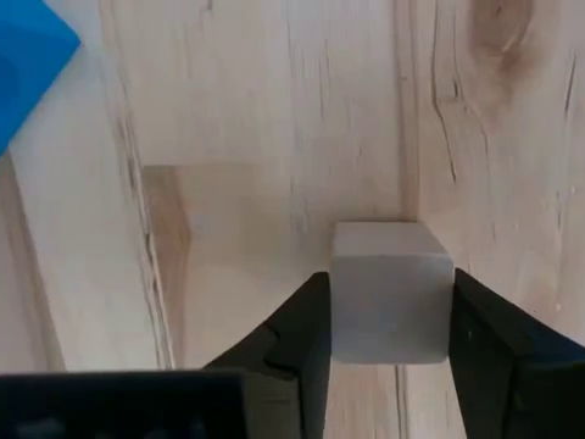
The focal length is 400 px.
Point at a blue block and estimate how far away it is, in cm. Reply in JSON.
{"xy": [12, 42], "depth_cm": 10.1}
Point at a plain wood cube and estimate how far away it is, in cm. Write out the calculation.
Position in the image: (391, 262)
Opposite edges: (332, 292), (451, 292)
Size in the image = 451 − 332 = 119 px
Actual size ≈ 2.9 cm
Distance = focal length × actual size / size in the image = 400 × 2.9 / 119 = 9.7 cm
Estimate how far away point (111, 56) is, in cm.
11.9
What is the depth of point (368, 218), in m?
0.126
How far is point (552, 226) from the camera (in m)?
0.122
